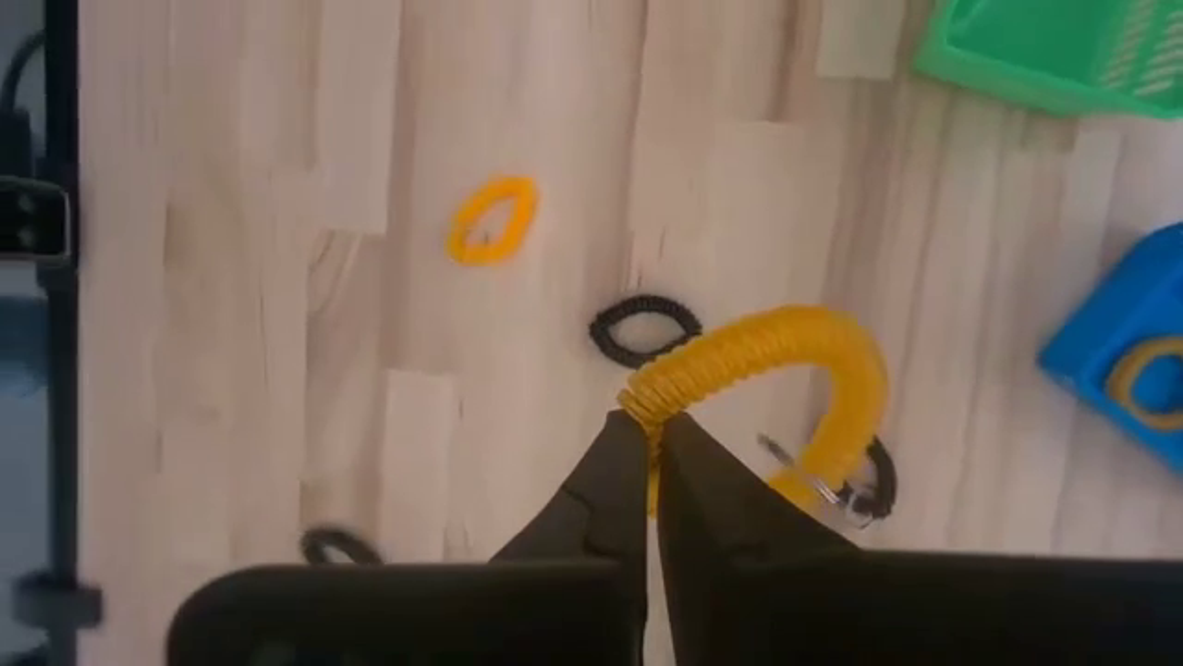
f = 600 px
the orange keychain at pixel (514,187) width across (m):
0.04
